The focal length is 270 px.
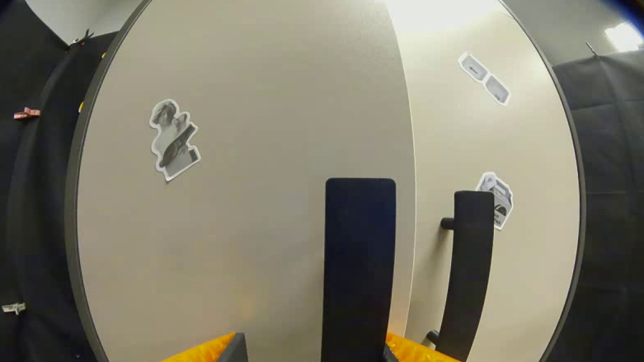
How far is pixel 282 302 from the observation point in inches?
4.97

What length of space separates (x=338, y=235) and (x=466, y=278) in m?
0.082

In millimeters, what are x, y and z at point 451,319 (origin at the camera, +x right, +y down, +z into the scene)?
(76, 86, 118)

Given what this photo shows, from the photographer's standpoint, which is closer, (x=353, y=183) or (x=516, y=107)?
(x=353, y=183)

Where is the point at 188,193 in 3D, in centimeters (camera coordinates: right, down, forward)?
(-7.6, 0.6, 13.7)

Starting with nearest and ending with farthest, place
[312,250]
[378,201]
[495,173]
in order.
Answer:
[378,201]
[312,250]
[495,173]

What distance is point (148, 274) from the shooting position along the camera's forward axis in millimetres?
129

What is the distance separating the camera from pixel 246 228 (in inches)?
5.25

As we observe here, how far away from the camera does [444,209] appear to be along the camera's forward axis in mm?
165

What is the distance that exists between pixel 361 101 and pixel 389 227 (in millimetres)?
83

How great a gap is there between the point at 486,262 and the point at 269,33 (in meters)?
0.214

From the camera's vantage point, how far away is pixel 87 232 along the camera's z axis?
13.4 cm

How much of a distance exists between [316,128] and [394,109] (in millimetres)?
46

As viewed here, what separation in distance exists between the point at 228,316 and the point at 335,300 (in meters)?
0.070

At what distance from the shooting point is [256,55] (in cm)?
15.3

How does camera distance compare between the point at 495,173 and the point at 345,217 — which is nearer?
the point at 345,217

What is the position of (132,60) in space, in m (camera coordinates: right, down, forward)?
(-0.157, -0.125, 0.160)

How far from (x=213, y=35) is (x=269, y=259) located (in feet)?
0.606

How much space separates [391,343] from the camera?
4.17 inches

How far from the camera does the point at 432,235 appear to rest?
0.525 feet

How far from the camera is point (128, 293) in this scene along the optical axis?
12.7 cm

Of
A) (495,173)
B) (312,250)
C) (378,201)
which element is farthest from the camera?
(495,173)

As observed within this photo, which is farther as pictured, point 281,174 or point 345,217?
point 281,174
